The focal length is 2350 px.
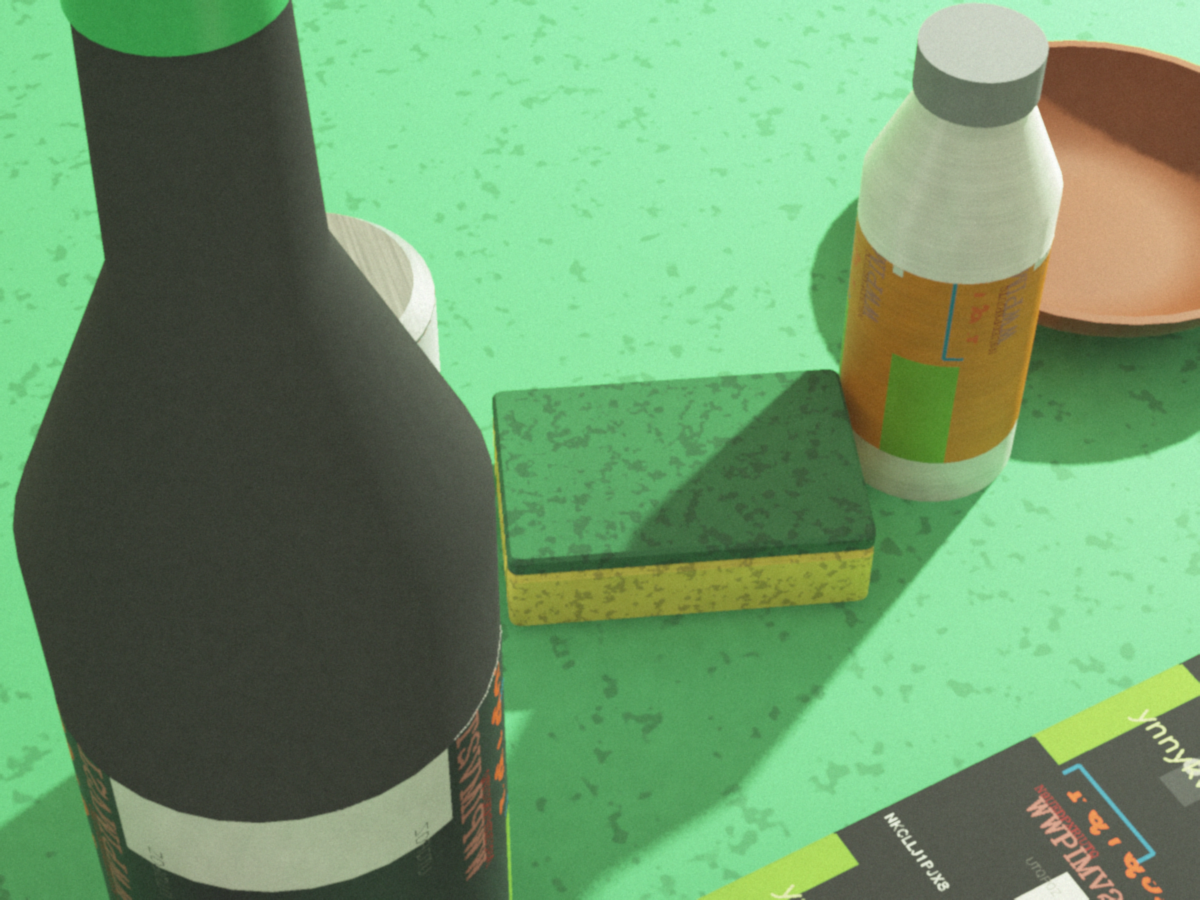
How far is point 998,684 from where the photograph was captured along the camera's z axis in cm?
58.1

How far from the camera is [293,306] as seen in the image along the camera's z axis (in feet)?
1.08

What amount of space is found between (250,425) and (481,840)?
0.377ft

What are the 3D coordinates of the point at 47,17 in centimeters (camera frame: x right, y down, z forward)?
(-17.9, -14.0, 76.2)

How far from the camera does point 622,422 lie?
604 mm

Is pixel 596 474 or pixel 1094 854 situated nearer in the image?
pixel 1094 854

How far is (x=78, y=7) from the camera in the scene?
0.954 ft

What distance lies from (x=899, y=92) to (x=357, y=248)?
296 mm

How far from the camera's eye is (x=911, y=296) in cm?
57.1

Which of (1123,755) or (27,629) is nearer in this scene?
(1123,755)

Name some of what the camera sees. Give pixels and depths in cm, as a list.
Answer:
- sponge [680, 497]: 58.6 cm

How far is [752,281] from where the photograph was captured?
679mm

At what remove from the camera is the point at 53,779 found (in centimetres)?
56.0

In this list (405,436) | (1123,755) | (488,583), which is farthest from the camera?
(1123,755)

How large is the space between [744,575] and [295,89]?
0.30 metres

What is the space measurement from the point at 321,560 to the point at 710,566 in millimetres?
248

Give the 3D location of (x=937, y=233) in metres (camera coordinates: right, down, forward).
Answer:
(0.080, -0.051, 0.555)

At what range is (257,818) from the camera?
37.3 centimetres
